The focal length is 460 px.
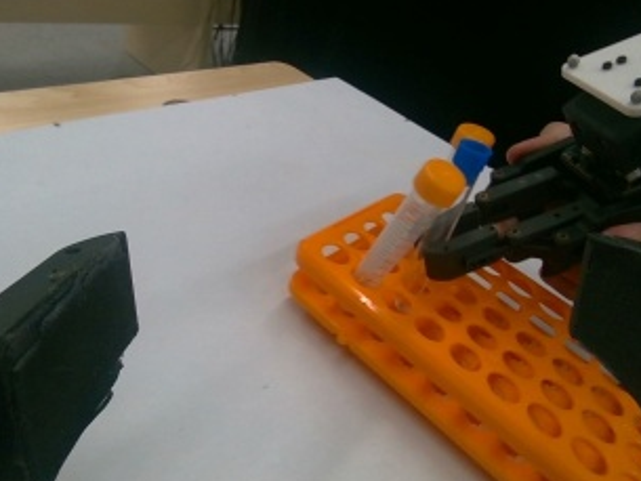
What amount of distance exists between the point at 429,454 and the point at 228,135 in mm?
324

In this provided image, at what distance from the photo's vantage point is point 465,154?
24.5cm

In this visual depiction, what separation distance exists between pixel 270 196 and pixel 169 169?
0.085 meters

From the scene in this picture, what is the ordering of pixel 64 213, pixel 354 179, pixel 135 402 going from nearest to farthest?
pixel 135 402 < pixel 64 213 < pixel 354 179

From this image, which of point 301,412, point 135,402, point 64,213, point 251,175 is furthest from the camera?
point 251,175

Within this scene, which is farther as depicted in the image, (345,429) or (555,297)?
(555,297)

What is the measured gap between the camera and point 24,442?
0.059 m

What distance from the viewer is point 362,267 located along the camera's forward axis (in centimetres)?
25.0

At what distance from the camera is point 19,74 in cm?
169.0

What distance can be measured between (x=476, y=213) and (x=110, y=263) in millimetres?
237

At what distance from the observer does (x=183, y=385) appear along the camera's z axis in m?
0.229

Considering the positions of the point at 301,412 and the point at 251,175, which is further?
the point at 251,175

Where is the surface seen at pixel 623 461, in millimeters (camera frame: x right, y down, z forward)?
(140, 103, 216)

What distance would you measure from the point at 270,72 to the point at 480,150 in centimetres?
46.9

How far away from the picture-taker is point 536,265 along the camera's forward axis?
0.411m

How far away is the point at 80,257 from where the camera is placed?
0.077m

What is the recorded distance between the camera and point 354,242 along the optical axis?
292 millimetres

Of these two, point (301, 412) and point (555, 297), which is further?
point (555, 297)

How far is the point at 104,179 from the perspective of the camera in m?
0.331

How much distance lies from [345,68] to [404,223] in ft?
4.222

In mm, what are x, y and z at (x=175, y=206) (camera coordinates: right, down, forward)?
(-107, -25, 332)

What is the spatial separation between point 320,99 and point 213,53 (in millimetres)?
1413

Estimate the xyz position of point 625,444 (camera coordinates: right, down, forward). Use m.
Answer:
(0.147, 0.099, 0.224)
